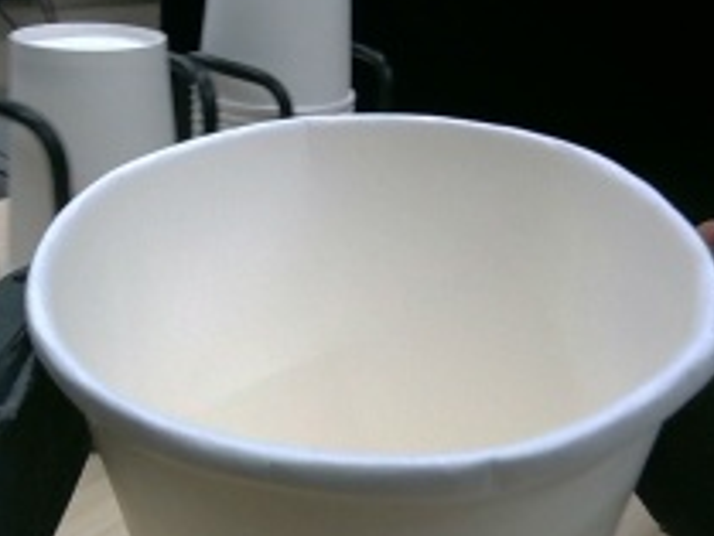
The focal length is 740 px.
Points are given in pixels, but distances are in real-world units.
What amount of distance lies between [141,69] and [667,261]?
208 millimetres

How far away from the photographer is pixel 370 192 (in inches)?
4.57

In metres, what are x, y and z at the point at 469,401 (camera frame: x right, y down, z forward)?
(0.018, 0.021, 0.121)

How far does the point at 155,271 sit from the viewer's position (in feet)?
0.319

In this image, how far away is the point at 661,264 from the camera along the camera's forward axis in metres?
0.084

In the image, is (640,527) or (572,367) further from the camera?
(640,527)

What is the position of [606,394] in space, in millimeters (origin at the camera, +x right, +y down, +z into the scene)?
(30, 15, 92)

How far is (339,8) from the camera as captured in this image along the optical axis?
1.043 ft

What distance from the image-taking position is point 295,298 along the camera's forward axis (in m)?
0.123

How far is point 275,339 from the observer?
0.123 metres

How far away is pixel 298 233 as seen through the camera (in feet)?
0.387

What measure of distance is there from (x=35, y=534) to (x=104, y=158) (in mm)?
191

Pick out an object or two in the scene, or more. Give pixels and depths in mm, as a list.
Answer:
- white paper cup (380, 401): 132 mm

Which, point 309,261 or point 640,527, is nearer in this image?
point 309,261

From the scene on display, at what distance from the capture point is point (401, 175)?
0.372 feet

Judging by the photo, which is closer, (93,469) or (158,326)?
(158,326)

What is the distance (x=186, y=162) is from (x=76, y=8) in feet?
5.335

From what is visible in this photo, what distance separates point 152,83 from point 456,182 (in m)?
0.176
